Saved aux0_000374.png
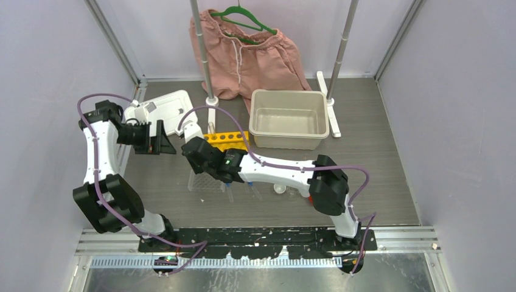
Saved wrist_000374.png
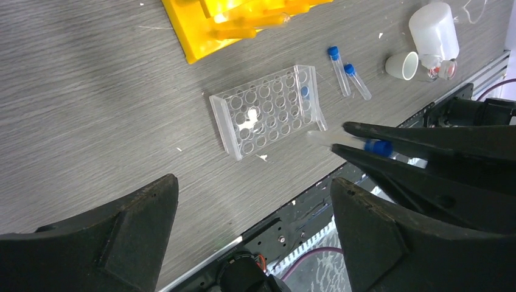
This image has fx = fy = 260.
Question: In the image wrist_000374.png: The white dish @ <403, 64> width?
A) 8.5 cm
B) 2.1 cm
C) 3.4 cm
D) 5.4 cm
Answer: D

